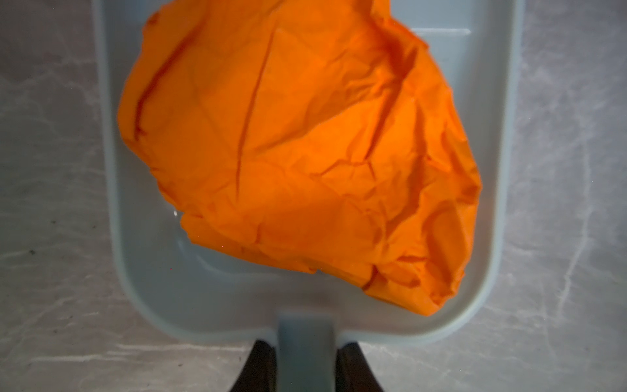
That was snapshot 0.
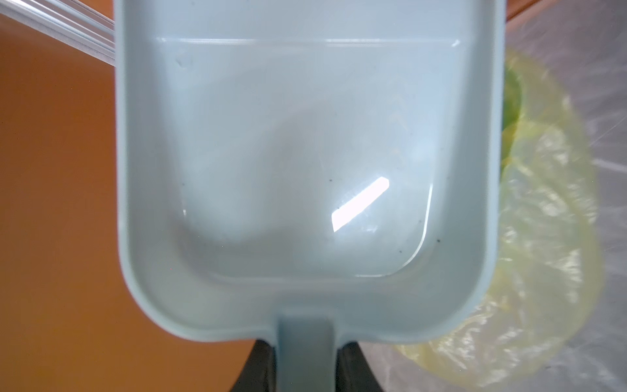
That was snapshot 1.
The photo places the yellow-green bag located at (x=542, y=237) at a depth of 14 cm.
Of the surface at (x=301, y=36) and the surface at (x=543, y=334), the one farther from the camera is the surface at (x=543, y=334).
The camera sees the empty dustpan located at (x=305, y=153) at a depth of 9 cm.
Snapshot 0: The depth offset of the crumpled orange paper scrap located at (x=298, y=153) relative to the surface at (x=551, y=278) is -4 cm.
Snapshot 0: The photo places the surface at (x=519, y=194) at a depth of 9 cm.
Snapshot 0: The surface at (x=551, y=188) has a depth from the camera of 9 cm.
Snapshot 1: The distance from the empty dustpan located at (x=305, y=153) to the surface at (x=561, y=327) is 19 cm.
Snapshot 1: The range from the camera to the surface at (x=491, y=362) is 15 cm.
